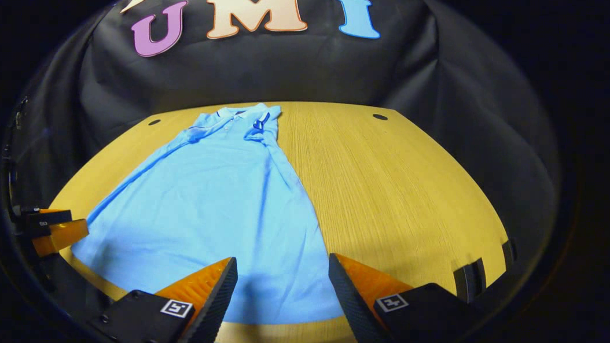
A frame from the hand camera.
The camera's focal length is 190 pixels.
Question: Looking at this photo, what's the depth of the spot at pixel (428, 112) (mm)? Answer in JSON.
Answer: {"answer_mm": 752}

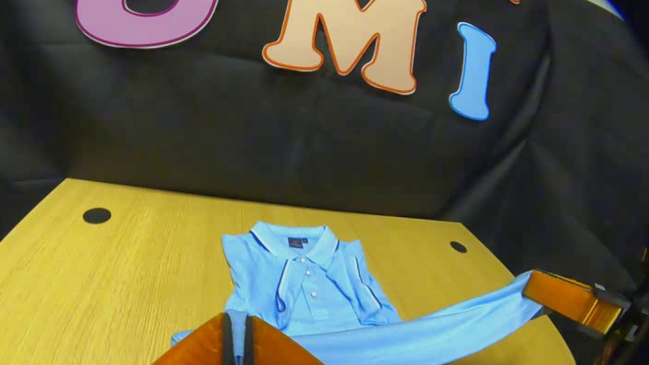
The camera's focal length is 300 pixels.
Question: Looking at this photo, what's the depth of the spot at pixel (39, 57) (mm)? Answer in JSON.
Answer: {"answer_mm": 297}

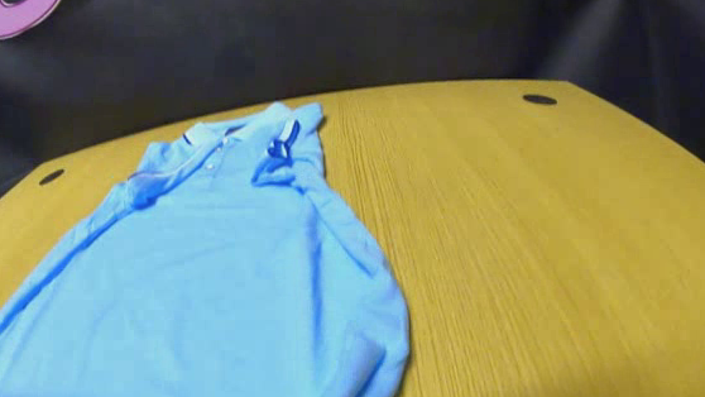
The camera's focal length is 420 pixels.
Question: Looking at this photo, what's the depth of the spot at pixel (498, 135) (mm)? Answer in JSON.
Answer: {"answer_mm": 453}

